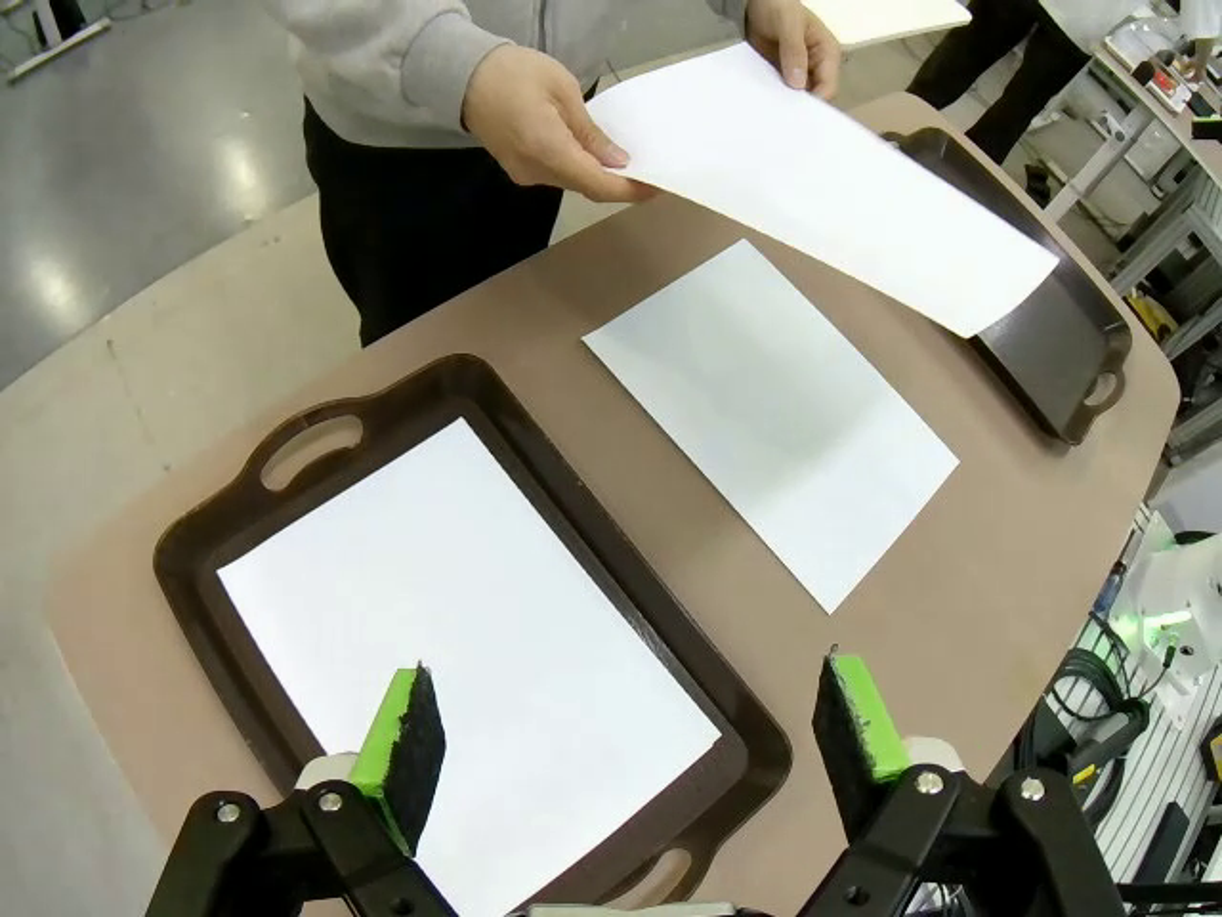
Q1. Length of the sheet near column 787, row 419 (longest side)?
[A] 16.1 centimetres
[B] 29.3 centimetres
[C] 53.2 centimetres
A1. B

